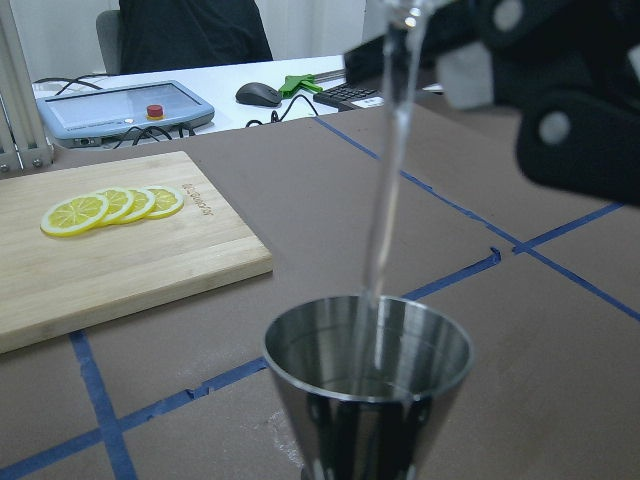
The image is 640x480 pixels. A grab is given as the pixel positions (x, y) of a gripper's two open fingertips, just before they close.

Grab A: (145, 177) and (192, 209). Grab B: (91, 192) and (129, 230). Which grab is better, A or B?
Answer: B

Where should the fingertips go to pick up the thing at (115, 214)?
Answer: [[94, 189], [119, 234]]

